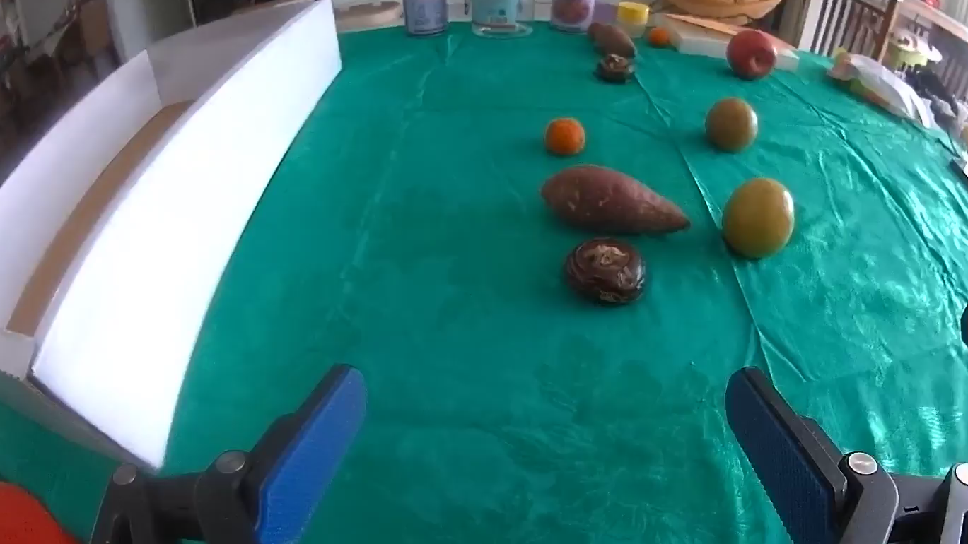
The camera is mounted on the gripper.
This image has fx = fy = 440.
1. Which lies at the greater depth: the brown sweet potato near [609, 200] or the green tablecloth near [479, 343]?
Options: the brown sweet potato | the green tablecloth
the brown sweet potato
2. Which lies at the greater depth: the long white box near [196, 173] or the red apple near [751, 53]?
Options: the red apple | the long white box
the red apple
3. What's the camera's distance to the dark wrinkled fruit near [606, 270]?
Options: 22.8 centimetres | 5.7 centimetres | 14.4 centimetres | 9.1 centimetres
22.8 centimetres
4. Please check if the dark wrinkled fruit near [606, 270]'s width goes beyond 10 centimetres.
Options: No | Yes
No
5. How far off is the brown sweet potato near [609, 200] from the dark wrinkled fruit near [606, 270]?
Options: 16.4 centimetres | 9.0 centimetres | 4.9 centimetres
4.9 centimetres
